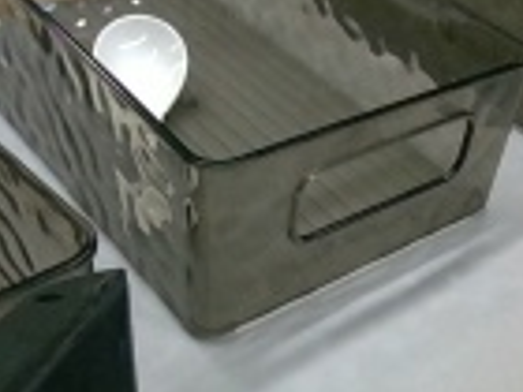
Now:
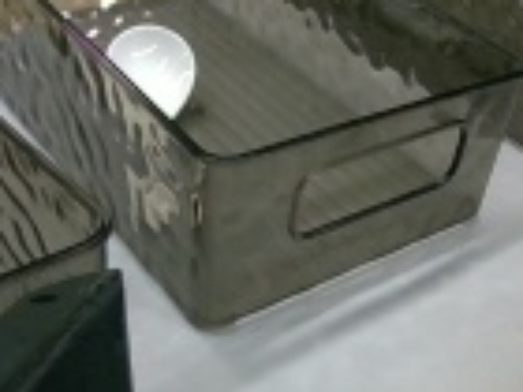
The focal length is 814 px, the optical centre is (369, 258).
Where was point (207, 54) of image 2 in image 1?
[200, 43]
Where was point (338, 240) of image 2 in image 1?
[340, 242]
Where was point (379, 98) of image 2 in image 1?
[380, 87]
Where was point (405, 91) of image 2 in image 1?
[407, 79]
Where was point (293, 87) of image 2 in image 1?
[290, 76]
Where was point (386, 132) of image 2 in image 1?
[390, 127]
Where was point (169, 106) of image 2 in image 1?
[160, 103]
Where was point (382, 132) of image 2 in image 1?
[386, 127]
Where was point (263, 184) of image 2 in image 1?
[259, 188]
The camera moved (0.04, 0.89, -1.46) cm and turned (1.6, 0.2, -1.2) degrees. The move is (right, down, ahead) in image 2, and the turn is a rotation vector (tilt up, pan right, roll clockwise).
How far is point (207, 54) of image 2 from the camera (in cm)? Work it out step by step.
Same point in image 1: (200, 43)
Lens distortion: small
Corrected for the turn = (200, 43) rotated by (-1.6, -0.2, 1.2) degrees = (203, 64)
Parallax in y = 64 - 54 = 10 px
Pixels from centre = 64 - 258 = -194 px
Depth = (focal length × move down - pixels from centre × move ahead) / parallax = (814 × 0.89 - (-194) × (-1.46)) / 10 = (724.46 - 283.24) / 10 = 441.22 / 10 = 44.1 cm
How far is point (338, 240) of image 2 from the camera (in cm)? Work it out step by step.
Same point in image 1: (340, 242)
Lens distortion: small
Corrected for the turn = (340, 242) rotated by (-1.6, -0.2, 1.2) degrees = (337, 264)
Parallax in y = 264 - 240 = 24 px
Pixels from centre = 264 - 258 = 6 px
Depth = (focal length × move down - pixels from centre × move ahead) / parallax = (814 × 0.89 - 6 × (-1.46)) / 24 = (724.46 - (-8.76)) / 24 = 733.22 / 24 = 30.6 cm
